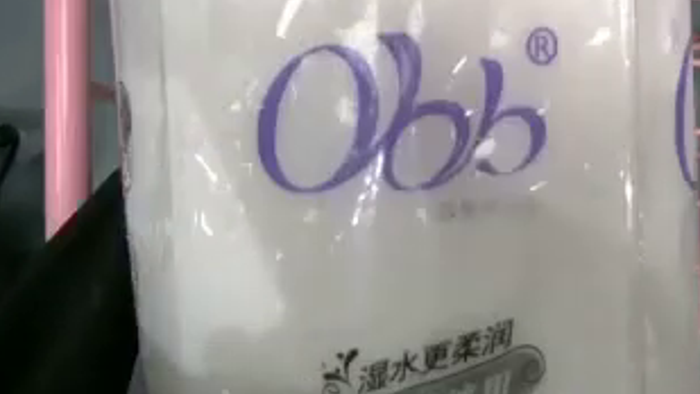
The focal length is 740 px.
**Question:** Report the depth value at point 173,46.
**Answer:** Roughly 8.2 cm.

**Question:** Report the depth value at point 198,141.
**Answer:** Roughly 8.1 cm.

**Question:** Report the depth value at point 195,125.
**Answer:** Roughly 8.1 cm.

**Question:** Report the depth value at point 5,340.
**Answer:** Roughly 8.3 cm.

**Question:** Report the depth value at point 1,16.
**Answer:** Roughly 78.8 cm.

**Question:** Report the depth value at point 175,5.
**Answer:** Roughly 8.1 cm.

